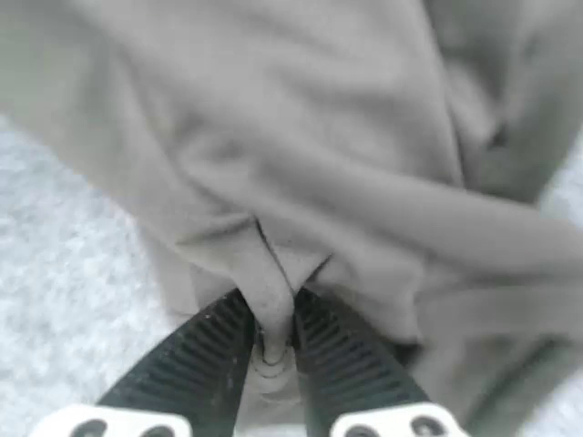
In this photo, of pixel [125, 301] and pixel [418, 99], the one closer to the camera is pixel [418, 99].
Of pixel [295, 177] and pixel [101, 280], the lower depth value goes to pixel [295, 177].
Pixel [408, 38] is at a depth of 10.9 centimetres.
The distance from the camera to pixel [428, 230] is 12.0 centimetres.
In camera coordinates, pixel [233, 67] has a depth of 11.4 centimetres.
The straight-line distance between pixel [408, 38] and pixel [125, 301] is 13.9 centimetres.
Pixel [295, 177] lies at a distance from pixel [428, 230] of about 4.2 centimetres.
